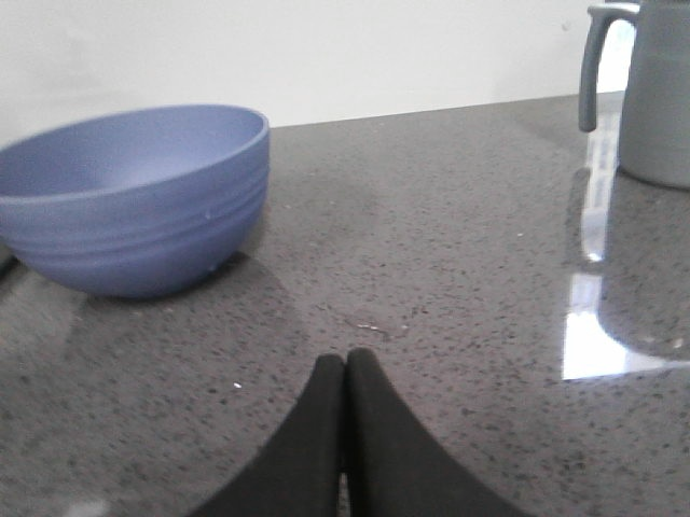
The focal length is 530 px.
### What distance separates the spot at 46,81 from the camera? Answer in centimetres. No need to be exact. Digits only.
53

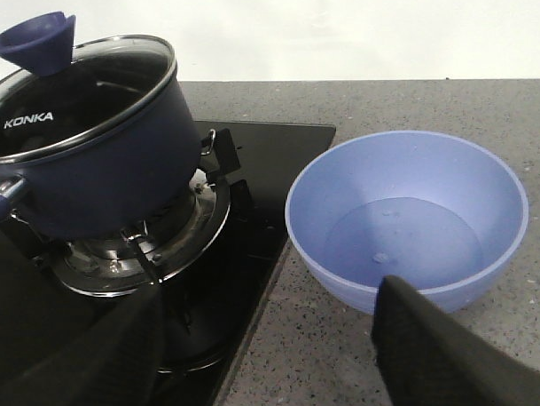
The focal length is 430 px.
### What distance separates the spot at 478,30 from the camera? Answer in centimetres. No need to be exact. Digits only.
46

